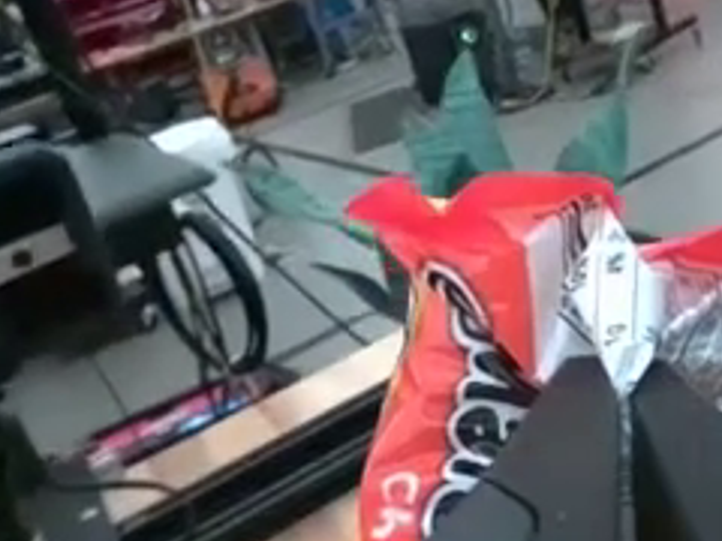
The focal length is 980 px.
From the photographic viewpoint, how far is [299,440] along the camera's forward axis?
0.71 meters

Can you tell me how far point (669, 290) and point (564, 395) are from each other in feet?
0.09

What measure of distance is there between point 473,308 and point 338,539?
51.8cm

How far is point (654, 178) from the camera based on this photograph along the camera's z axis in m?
3.90

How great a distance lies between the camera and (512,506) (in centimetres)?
7.2

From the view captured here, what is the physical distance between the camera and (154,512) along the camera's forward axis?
68.7cm

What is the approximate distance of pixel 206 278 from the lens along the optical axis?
4.841ft

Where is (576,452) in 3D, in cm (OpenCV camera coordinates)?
(1.8, 1.5, 8.1)

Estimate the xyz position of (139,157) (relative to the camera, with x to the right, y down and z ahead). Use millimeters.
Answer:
(-256, -134, 1214)

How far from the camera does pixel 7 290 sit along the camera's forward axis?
340mm

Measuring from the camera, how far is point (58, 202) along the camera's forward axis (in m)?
0.34

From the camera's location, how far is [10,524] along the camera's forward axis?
1.915 ft

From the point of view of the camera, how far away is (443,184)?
1.393 ft

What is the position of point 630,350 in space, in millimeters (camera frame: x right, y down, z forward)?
(29, 8, 102)

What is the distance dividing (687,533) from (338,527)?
56.4cm
